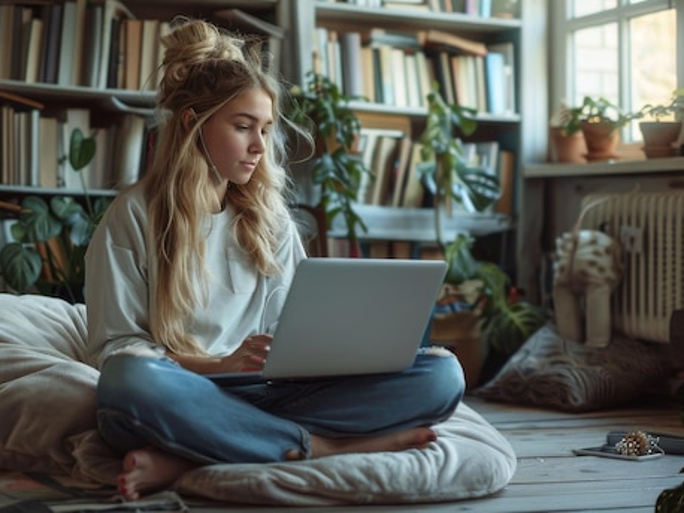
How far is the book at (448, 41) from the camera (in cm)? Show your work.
Endpoints: (417, 36), (487, 50)
Actual size ~ 26.1 cm
Apparent size = sqrt((487 - 417)**2 + (50 - 36)**2) = 71 px
Focal length ~ 1350 px
Distance = focal length * actual size / apparent size = 1350 * 26.1 / 71 = 496.3 cm
